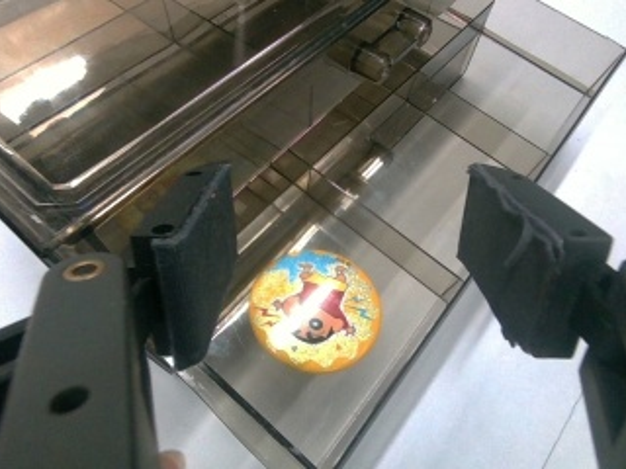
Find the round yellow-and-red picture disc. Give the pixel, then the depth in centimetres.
(x=315, y=311), 13.6 cm
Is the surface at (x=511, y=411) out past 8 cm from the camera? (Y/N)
Y
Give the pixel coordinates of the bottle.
This photo doesn't show any bottle.
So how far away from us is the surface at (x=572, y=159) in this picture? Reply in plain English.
The image puts the surface at (x=572, y=159) at a depth of 23.2 cm.
